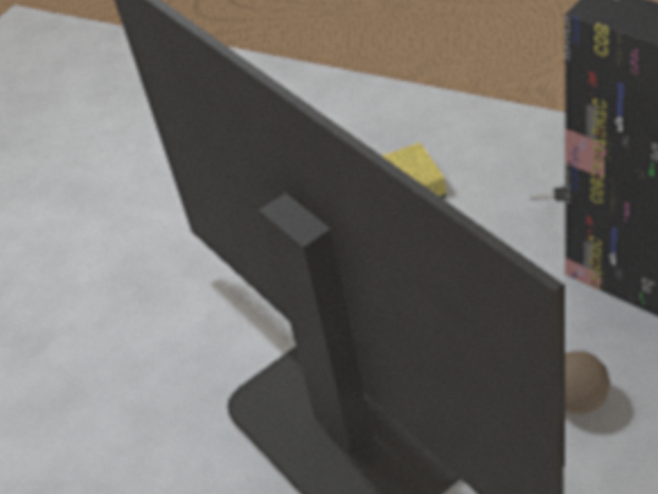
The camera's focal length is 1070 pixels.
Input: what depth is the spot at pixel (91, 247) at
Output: About 1227 millimeters.
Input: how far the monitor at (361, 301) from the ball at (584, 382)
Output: About 243 millimeters.
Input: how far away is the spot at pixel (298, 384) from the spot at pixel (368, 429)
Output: About 98 millimeters.
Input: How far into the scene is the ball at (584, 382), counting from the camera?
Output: About 939 millimeters.
